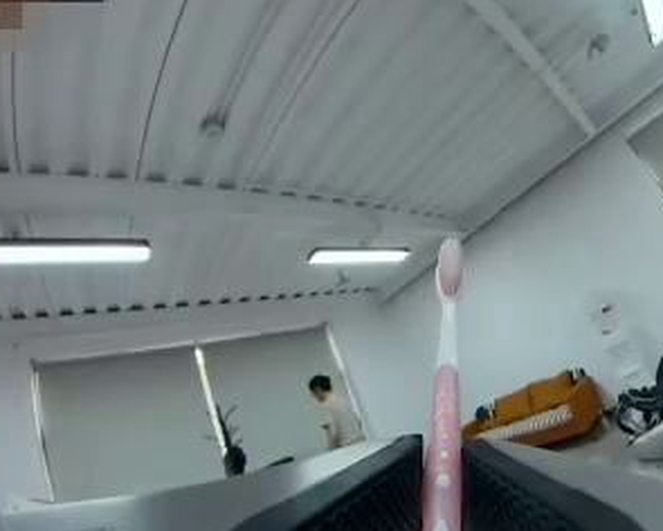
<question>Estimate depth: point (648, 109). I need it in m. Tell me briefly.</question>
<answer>It's roughly 2.28 m from the lens.</answer>
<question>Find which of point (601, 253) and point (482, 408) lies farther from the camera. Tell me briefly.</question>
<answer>Point (482, 408).</answer>
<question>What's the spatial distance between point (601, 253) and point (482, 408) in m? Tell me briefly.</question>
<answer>Close to 2.48 m.</answer>
